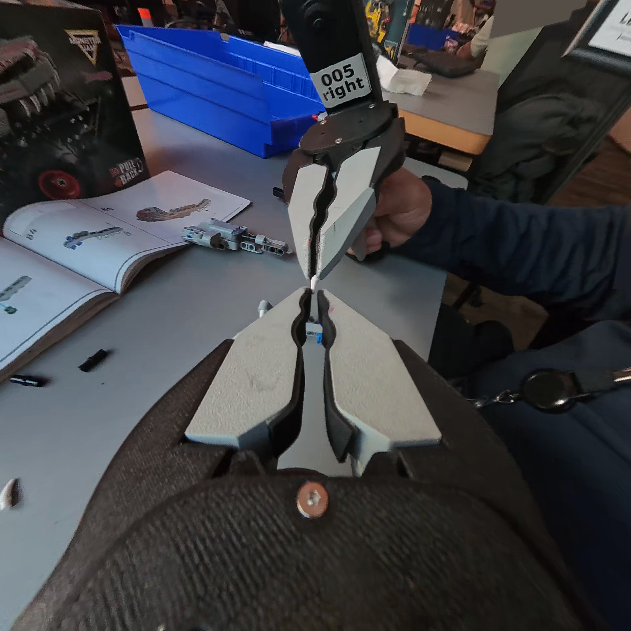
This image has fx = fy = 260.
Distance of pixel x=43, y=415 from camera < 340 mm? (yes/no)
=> Yes.
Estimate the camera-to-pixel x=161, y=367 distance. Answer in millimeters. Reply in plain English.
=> Pixel x=161, y=367 appears at a camera distance of 181 mm.
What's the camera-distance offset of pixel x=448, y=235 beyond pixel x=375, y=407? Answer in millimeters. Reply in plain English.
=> Measured from the camera, pixel x=448, y=235 sits behind pixel x=375, y=407 by 205 mm.
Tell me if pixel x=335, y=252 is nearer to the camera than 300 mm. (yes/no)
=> Yes.
